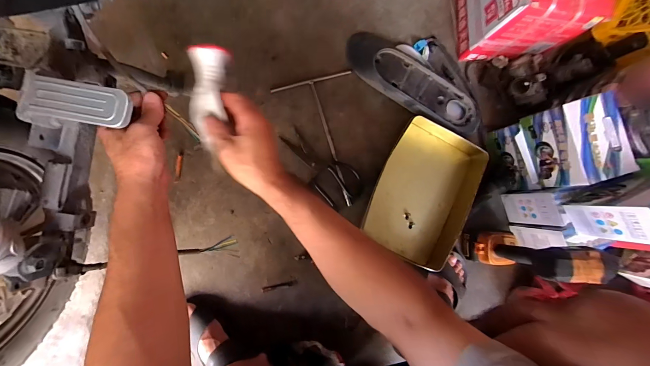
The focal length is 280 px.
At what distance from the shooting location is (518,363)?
9.65 inches

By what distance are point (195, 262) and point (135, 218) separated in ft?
1.129

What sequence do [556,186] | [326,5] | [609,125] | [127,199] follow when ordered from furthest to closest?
[326,5], [556,186], [609,125], [127,199]

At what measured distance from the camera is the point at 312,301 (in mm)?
644

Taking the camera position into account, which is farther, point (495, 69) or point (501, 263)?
point (495, 69)

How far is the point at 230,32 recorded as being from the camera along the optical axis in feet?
2.096

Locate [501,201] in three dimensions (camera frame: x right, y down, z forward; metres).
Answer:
(0.452, 0.047, 0.726)

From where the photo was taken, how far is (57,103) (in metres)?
0.277

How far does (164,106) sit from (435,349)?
1.383ft

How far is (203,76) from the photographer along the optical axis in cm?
35.8

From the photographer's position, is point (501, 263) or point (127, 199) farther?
point (501, 263)

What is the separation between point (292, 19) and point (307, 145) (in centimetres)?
29.9

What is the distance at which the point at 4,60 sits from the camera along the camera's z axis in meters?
0.350

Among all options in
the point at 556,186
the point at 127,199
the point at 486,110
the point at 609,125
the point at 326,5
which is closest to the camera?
the point at 127,199

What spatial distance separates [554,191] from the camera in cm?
60.0

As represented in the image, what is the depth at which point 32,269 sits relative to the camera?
29.1cm

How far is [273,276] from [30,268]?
1.332 feet

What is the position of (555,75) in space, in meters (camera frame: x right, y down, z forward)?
(0.548, -0.256, 0.675)

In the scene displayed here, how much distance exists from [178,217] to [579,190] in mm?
862

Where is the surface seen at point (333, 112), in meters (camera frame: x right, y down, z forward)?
(0.021, -0.166, 0.666)

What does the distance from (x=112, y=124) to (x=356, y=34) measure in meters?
0.575

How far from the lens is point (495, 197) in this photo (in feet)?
2.327

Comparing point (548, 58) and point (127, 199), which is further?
point (548, 58)
